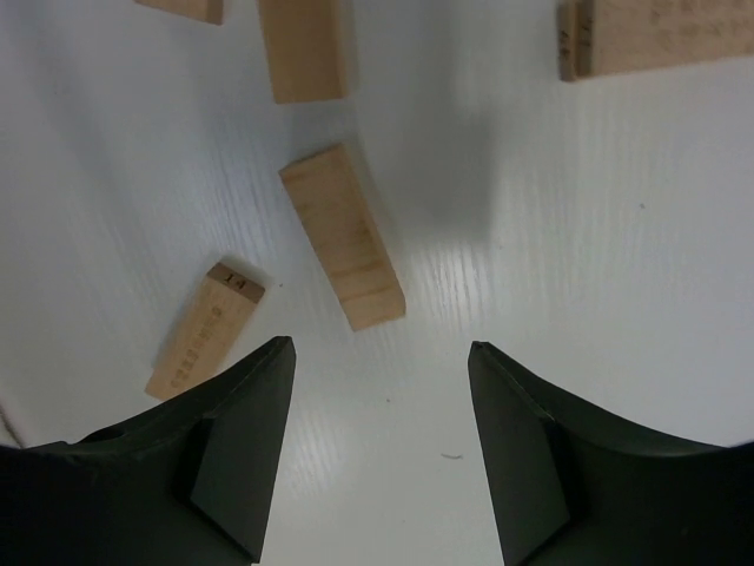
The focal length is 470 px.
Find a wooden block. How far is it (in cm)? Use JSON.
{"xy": [321, 183], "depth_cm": 17.6}
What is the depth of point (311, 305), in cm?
21.3
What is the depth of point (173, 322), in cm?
22.0
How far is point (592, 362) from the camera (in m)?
0.221
